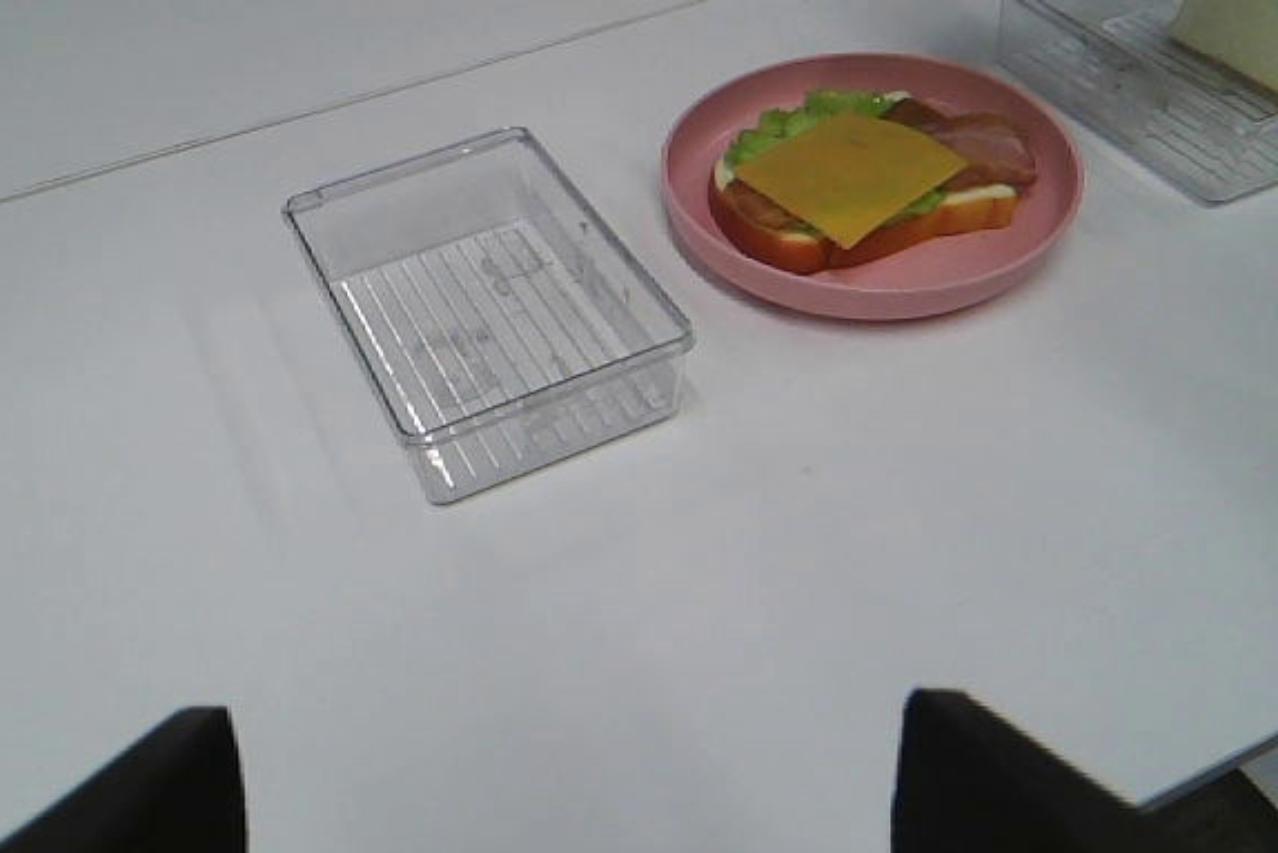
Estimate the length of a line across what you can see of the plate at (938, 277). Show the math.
Real span ≈ 20.5 cm
Opposite edges: (664, 187), (1080, 187)
Span in the image = 1080 - 664 = 416 px
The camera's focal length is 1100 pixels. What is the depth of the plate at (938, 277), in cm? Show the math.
Distance = focal length * real span / span in the image = 1100 * 20.5 / 416 = 54.2 cm
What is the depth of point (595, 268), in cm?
54.4
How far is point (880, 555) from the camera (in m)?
0.441
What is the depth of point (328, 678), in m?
0.421
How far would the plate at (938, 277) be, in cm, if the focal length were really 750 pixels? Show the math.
Distance = focal length * real span / span in the image = 750 * 20.5 / 416 = 37.0 cm
